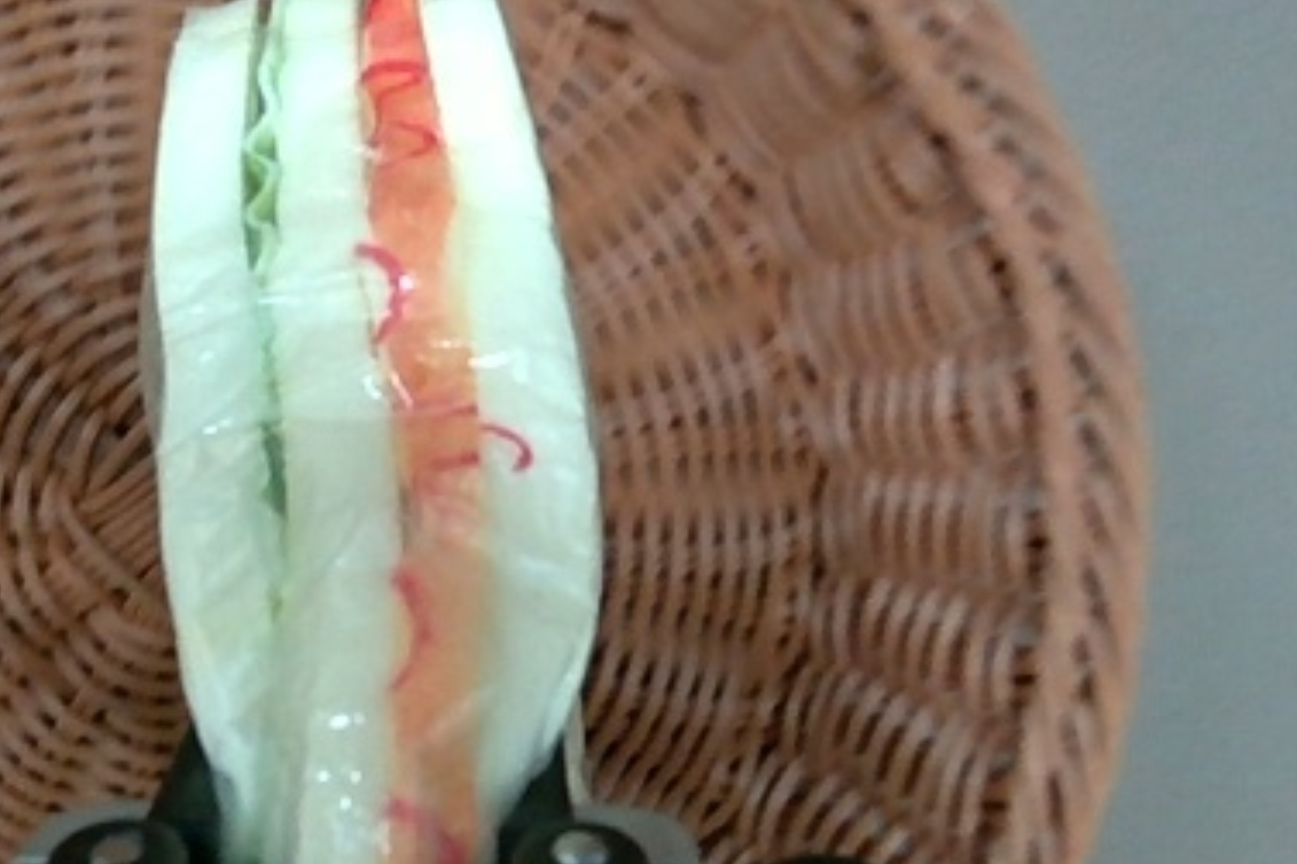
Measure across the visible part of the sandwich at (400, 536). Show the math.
Actual size ≈ 4.6 cm
Edge pixels: (164, 553), (600, 522)
Size in pixels = √((600 − 164)² + (553 − 522)²) = 437 px
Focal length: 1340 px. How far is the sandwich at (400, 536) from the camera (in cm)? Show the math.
Depth = focal length × actual size / size in pixels = 1340 × 4.6 / 437 = 14.1 cm
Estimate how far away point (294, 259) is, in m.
0.146
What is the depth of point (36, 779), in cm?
24.1
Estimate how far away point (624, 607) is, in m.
0.234
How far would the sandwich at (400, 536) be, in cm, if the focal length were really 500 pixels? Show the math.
Depth = focal length × actual size / size in pixels = 500 × 4.6 / 437 = 5.3 cm
